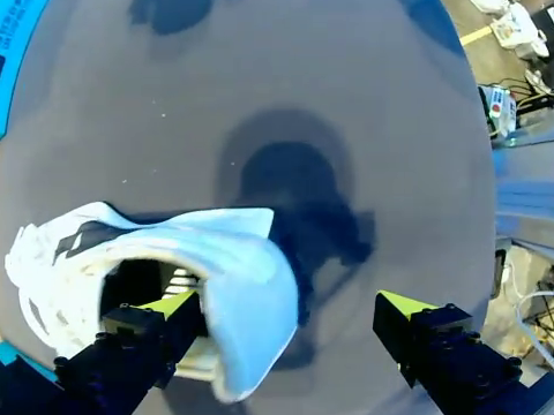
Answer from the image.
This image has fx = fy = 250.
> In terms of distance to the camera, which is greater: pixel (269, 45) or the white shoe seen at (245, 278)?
The farther one is pixel (269, 45).
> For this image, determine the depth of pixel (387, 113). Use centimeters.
The camera is 17.6 cm from pixel (387, 113).
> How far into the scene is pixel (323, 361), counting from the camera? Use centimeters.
19.1 cm.
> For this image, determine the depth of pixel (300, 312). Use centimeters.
Close to 18.9 cm.
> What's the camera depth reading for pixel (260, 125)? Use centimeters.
Maybe 17.9 cm.
